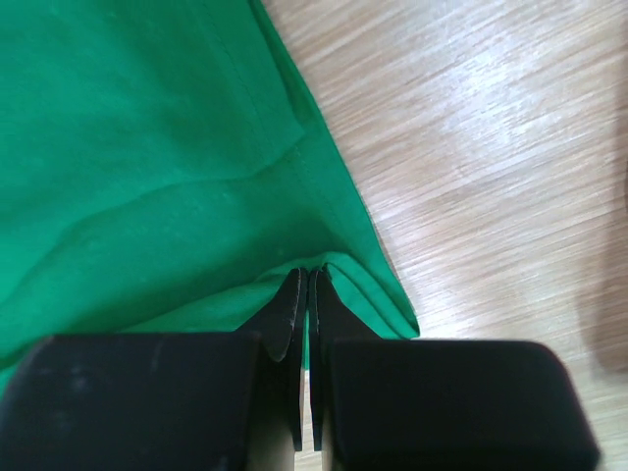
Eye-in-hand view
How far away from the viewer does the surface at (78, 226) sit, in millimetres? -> Its depth is about 168 mm.
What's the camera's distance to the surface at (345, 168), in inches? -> I'd estimate 6.0 in.
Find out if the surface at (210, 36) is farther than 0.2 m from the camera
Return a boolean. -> false
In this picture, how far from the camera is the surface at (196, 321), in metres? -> The surface at (196, 321) sits about 0.183 m away.
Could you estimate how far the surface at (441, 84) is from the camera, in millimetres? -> Close to 138 mm.
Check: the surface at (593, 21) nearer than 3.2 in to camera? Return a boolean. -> false
